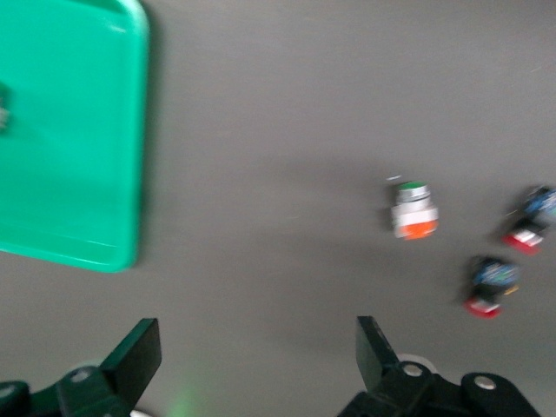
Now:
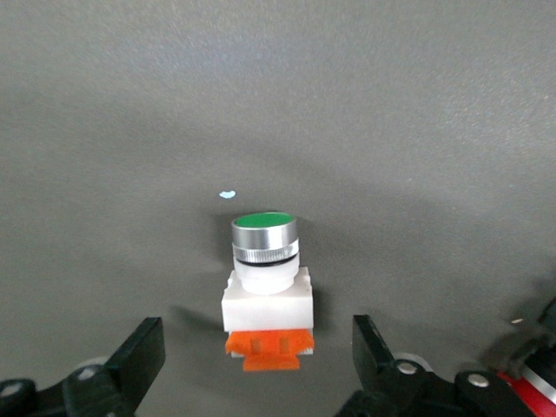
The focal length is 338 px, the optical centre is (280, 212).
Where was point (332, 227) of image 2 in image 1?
[435, 184]
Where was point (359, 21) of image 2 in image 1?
[442, 110]
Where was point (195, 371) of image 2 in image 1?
[380, 249]
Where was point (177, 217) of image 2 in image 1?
[375, 189]
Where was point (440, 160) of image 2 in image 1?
[476, 154]
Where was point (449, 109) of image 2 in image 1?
[478, 135]
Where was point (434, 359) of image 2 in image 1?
[479, 232]
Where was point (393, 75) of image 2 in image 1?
[456, 126]
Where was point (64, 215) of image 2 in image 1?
[332, 193]
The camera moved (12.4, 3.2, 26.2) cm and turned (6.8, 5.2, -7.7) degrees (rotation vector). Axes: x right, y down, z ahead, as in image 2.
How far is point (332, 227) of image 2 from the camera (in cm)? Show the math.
Match in image 1: (435, 184)
Lens distortion: small
Without the rotation = (435, 184) rotated by (-6.8, -5.2, 7.7) degrees = (399, 243)
Parallax in x = 399 − 332 = 67 px
Pixels from centre = 399 − 280 = 119 px
Depth = (focal length × move right − pixels from centre × move ahead) / parallax = (338 × 12.4 − 119 × 26.2) / 67 = (4191.2 − 3117.8) / 67 = 1073.4 / 67 = 16.0 cm
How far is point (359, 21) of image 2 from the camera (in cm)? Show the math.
Match in image 1: (442, 110)
Lens distortion: small
Without the rotation = (442, 110) rotated by (-6.8, -5.2, 7.7) degrees = (411, 174)
Parallax in y = 174 − 21 = 153 px
Pixels from centre = 174 − 212 = -38 px
Depth = (focal length × move down − pixels from centre × move ahead) / parallax = (338 × 3.2 − (-38) × 26.2) / 153 = (1081.6 − (-995.6)) / 153 = 2077.2 / 153 = 13.6 cm
